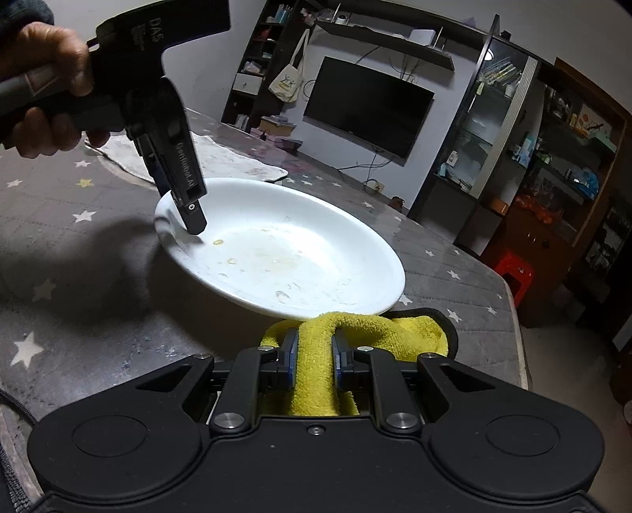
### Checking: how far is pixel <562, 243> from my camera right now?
1.71 m

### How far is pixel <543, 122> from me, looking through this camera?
1.55 m

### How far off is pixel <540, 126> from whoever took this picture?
1.53 m

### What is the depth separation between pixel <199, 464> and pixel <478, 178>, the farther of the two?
1.60 m

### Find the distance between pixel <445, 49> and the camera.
1.71 m

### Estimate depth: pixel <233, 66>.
2.25 m

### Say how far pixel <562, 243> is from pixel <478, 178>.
0.97 m

